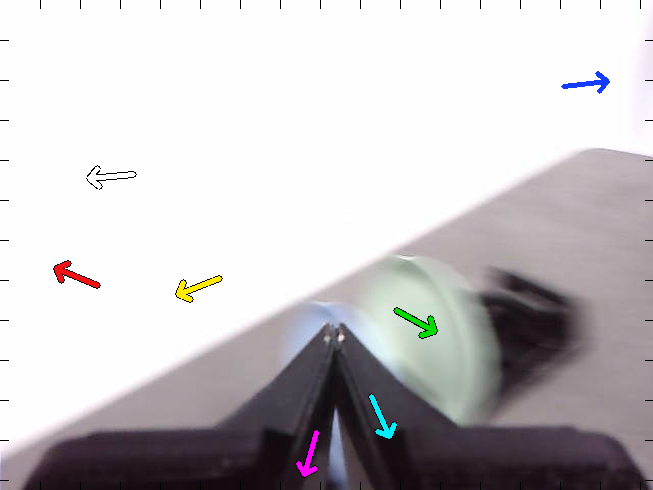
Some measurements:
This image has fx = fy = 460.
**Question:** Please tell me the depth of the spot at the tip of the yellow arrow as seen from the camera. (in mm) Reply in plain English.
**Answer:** Along the camera's viewing axis, the spot at the tip of the yellow arrow is 749 millimeters out.

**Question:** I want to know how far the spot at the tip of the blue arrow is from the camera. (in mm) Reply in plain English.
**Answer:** The camera is separated from the spot at the tip of the blue arrow by 1131 millimeters.

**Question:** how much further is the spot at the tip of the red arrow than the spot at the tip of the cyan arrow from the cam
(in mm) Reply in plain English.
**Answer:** From the viewpoint, the spot at the tip of the red arrow is farther than the spot at the tip of the cyan arrow by approximately 578 millimeters.

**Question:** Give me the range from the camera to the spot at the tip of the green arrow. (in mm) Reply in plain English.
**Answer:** The spot at the tip of the green arrow is at a depth of 522 millimeters.

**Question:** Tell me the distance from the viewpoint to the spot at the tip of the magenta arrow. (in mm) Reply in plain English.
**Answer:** The camera sees the spot at the tip of the magenta arrow at a depth of 84 millimeters.

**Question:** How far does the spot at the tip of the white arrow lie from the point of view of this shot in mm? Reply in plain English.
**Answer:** Looking through the camera, the spot at the tip of the white arrow is about 632 millimeters away.

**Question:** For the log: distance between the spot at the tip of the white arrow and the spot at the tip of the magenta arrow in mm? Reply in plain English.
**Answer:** The actual distance between the spot at the tip of the white arrow and the spot at the tip of the magenta arrow is close to 652 millimeters.

